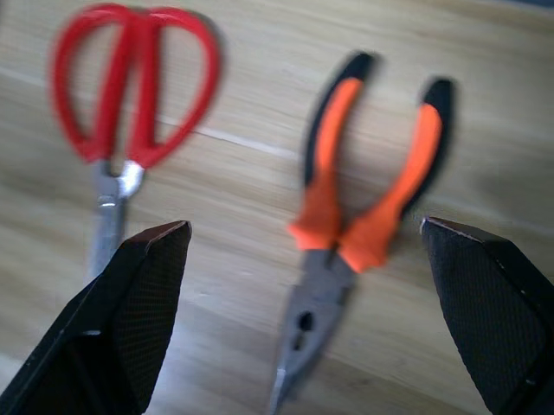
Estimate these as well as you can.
Operator: Depth estimate for point (16, 271), please. A rough figure will do. Reply in plain English.
Robot: Roughly 177 mm from the viewpoint.
Operator: Say the depth of point (415, 100). A rough figure will do. Reply in plain English.
Robot: The depth is 157 mm.
Operator: Estimate how far point (197, 180) lies from point (415, 100) in the physical scene. A rough figure will do. Reply in plain English.
Robot: ~110 mm
